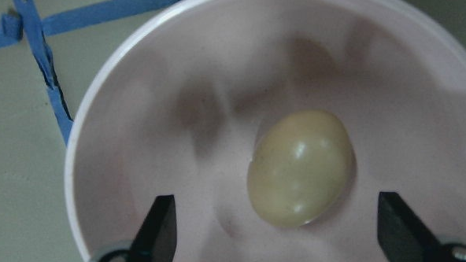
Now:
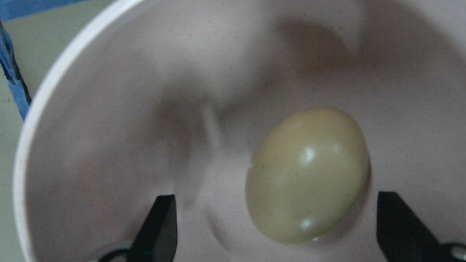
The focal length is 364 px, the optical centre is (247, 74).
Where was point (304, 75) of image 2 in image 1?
[298, 83]
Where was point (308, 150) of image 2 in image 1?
[300, 145]
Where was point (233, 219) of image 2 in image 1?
[236, 210]
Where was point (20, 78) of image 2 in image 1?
[57, 84]
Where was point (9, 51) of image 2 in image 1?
[50, 61]
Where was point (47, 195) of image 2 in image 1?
[90, 171]
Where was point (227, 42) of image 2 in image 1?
[233, 55]
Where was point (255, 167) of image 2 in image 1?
[256, 160]
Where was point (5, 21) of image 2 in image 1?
[47, 36]
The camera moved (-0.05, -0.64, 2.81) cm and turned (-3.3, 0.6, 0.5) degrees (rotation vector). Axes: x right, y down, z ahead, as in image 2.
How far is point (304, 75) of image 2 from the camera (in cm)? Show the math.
Same point in image 1: (298, 83)
Lens distortion: small
With the camera's turn undone = (298, 83) rotated by (3.3, -0.6, -0.5) degrees = (294, 62)
Parallax in y = 62 - 75 = -13 px
Pixels from centre = 62 - 74 = -12 px
Depth = (focal length * move down - pixels from centre * move ahead) / parallax = (364 * (-0.64) - (-12) * 2.81) / (-13) = (-232.96 - (-33.72)) / (-13) = -199.24 / (-13) = 15.3 cm
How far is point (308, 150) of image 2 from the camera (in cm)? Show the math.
Same point in image 1: (300, 145)
Lens distortion: small
With the camera's turn undone = (300, 145) rotated by (3.3, -0.6, -0.5) degrees = (296, 123)
Parallax in y = 123 - 150 = -27 px
Pixels from centre = 123 - 74 = 49 px
Depth = (focal length * move down - pixels from centre * move ahead) / parallax = (364 * (-0.64) - 49 * 2.81) / (-27) = (-232.96 - 137.69) / (-27) = -370.65 / (-27) = 13.7 cm
